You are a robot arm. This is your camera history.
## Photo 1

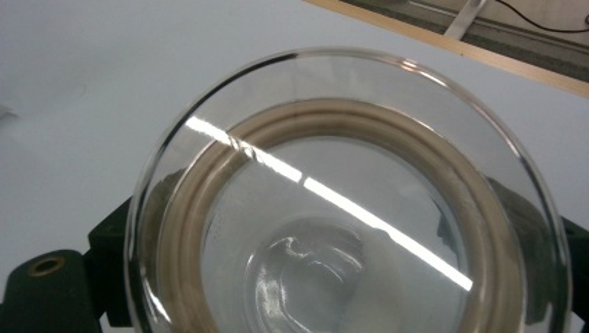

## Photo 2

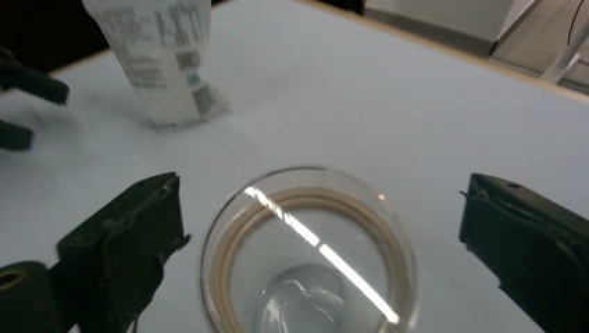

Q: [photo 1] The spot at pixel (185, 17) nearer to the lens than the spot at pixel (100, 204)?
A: No
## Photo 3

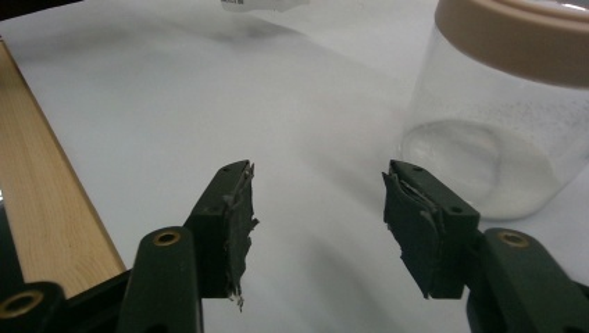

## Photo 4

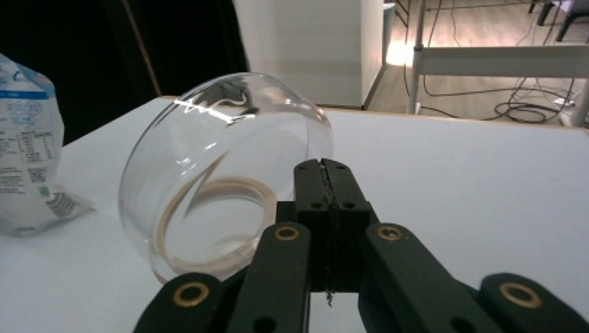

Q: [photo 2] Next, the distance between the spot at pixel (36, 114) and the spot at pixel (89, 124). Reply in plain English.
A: roughly 7.4 centimeters
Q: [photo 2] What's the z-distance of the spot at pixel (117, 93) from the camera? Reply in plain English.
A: Approximately 35.8 centimeters.
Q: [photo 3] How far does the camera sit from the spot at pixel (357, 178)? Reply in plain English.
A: Roughly 16.9 centimeters from the viewpoint.
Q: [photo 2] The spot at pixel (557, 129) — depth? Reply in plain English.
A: It's 27.7 centimeters away.
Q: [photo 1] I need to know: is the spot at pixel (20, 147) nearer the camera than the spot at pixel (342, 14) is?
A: Yes
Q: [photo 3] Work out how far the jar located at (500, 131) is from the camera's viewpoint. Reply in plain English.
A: Around 11.2 centimeters.
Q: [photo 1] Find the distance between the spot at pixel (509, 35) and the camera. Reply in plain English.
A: Close to 129.2 centimeters.
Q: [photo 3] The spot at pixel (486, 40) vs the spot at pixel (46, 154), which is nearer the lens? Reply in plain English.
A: Looks like the spot at pixel (486, 40).
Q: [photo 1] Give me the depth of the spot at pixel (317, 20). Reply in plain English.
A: 28.2 centimeters, roughly.
